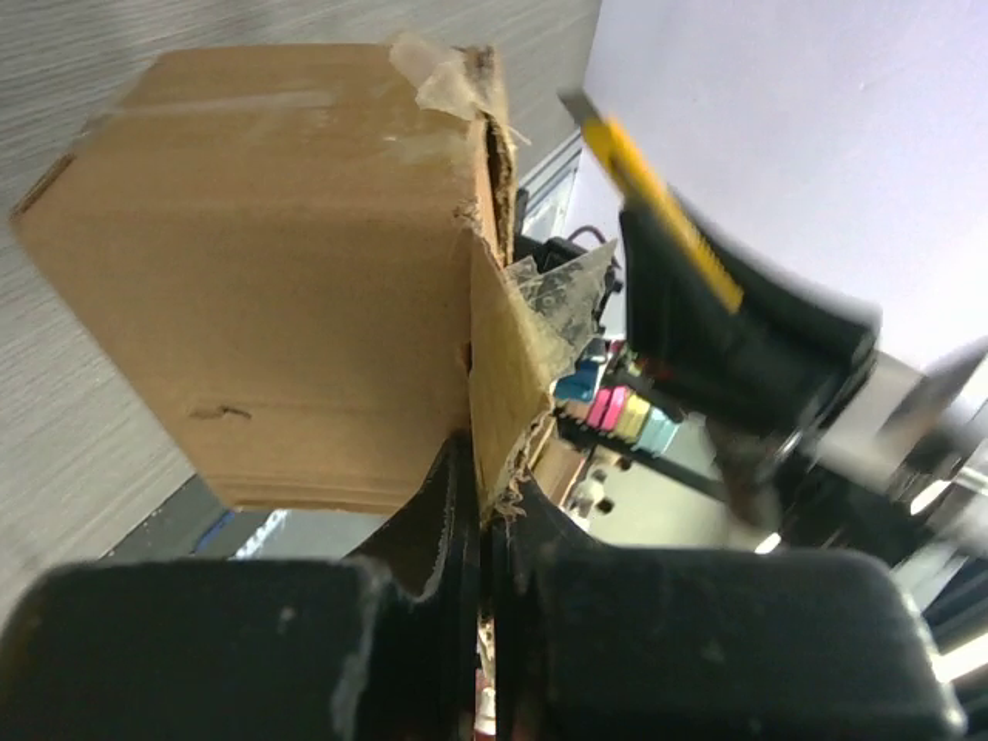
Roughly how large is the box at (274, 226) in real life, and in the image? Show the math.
Real size ≈ 13.3 cm
Endpoints: (264, 47), (291, 505)
Apparent size = sqrt((291 - 264)^2 + (505 - 47)^2) = 459 px
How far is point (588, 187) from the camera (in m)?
0.893
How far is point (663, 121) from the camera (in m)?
0.775
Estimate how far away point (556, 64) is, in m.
0.637
